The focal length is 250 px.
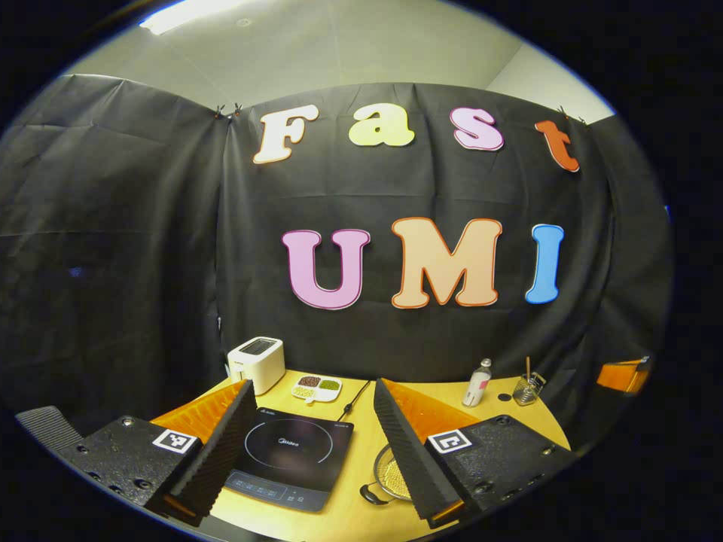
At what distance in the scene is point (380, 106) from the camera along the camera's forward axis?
69.1 cm

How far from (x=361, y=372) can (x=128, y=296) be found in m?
0.879

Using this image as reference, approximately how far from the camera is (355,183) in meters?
0.731

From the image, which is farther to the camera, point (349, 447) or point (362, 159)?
point (362, 159)

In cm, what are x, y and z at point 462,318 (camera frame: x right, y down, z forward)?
(32.6, 16.4, 71.0)

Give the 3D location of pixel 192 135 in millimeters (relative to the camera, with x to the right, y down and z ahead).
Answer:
(-698, -701, 698)

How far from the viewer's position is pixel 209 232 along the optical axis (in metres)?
0.872

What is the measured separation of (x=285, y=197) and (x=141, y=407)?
3.597ft

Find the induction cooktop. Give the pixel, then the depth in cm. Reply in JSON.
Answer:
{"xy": [294, 455], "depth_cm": 34.6}

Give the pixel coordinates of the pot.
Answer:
(392,476)

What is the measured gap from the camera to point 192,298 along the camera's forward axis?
80.4 cm

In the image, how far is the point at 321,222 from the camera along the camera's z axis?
2.511 feet

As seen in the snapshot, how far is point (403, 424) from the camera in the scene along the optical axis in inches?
3.48

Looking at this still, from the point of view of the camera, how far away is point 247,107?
81.9cm

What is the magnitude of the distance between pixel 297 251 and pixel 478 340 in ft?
2.305

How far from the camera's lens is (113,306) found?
0.455 meters

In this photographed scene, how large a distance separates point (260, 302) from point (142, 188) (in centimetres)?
68.3

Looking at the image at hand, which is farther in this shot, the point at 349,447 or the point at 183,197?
the point at 183,197
